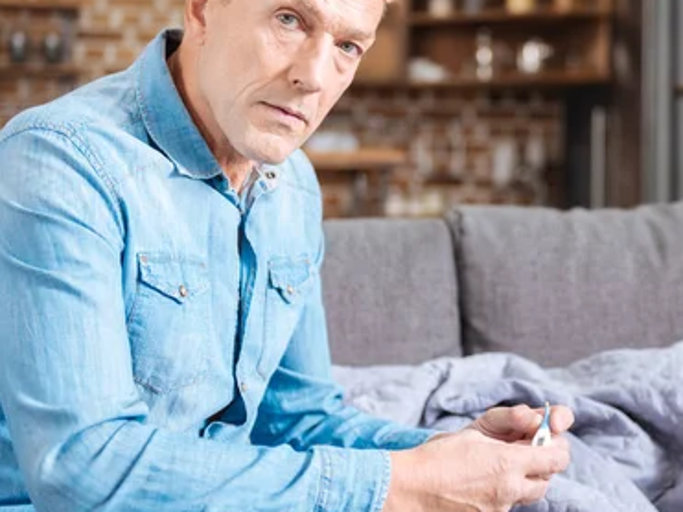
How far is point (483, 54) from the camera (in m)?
6.348
